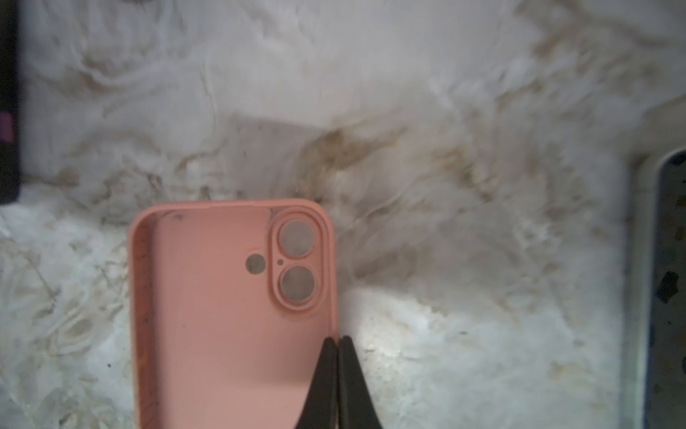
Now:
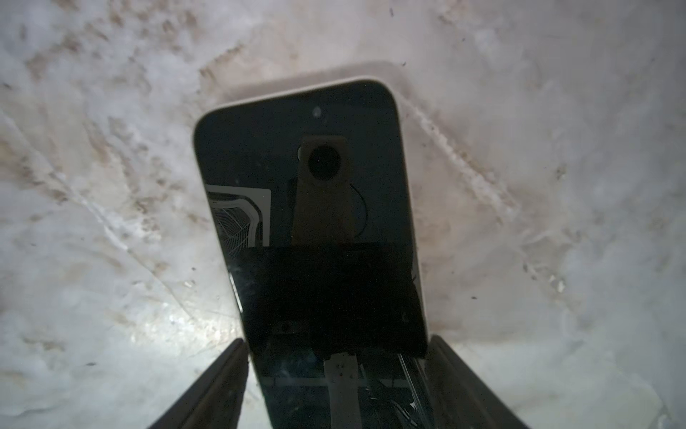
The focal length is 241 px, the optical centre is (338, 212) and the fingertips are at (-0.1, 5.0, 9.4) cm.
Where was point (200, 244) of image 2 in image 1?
[595, 255]
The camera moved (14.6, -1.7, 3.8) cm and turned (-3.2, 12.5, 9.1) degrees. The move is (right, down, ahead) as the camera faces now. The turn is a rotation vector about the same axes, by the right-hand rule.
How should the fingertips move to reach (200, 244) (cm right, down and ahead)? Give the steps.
Match in image 1: (595, 255)
Lens distortion: small
Without the rotation = (595, 255) rotated by (3.2, -12.5, -9.1) degrees = (504, 205)
Shift in x = 504 − 200 = 304 px
Pixels from centre = 504 − 338 = 166 px
Depth = (focal length × move right − pixels from centre × move ahead) ÷ shift = (241 × 14.6 − 166 × 3.8) ÷ 304 = (3518.6 − 630.8) ÷ 304 = 2887.8 ÷ 304 = 9.5 cm
Right of the camera = (x − centre x) × depth ÷ focal length = (200 − 338) × 9.5 ÷ 241 = -5.4 cm
Down from the camera = (y − centre y) × depth ÷ focal length = (244 − 212) × 9.5 ÷ 241 = 1.3 cm
Offset = (right, down, depth) − fingertips = (-5.4, 1.3, 9.5) − (-0.1, 5.0, 9.4) = (-5.3, -3.7, 0.1) cm
Would closing now pinch that exact spot? no
